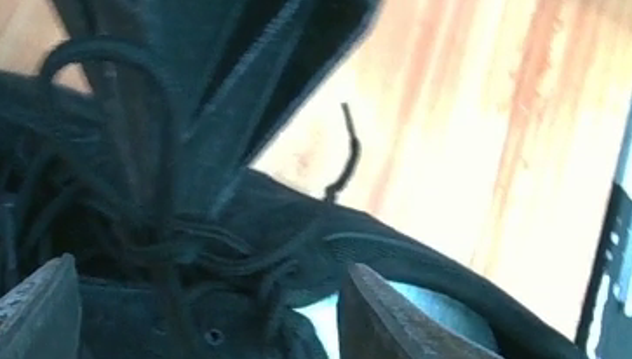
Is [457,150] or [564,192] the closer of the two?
[457,150]

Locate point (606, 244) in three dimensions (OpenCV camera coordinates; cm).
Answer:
(14.5, 3.3, 40.3)

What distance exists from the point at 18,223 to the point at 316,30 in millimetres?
97

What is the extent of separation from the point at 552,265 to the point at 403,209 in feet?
0.29

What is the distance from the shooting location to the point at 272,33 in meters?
0.16

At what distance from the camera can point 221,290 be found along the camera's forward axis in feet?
0.66

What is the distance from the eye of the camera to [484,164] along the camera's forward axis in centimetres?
37.4

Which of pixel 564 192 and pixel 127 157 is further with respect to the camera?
pixel 564 192

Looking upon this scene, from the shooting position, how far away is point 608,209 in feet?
1.33

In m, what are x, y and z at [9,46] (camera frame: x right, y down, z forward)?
(-0.118, -0.051, 0.278)

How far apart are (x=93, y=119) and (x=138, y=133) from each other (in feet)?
0.27

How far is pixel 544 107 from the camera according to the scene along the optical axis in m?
0.40

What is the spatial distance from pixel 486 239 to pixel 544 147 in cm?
6.0

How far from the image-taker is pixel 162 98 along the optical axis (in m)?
0.15

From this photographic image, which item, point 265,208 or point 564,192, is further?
point 564,192

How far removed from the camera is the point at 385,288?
13.0 centimetres

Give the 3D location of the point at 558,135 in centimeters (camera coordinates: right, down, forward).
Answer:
(12.0, -2.2, 39.7)

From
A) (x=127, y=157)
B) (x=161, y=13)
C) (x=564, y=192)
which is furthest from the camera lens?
(x=564, y=192)

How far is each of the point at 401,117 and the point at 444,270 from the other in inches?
4.88

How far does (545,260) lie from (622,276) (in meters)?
0.05

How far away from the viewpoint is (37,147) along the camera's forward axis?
0.691ft

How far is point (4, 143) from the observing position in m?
0.21

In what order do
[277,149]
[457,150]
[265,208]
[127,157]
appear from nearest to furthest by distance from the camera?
[127,157] < [265,208] < [277,149] < [457,150]
